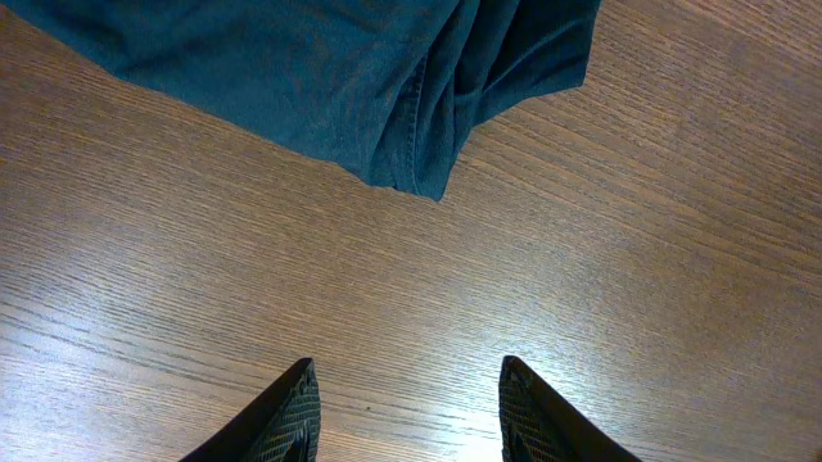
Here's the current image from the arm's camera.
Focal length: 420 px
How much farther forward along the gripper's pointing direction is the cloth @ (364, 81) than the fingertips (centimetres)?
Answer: approx. 8.9 cm
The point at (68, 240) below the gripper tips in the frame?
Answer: no
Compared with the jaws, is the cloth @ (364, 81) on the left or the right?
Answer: left
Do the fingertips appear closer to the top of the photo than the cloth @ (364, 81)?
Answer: no
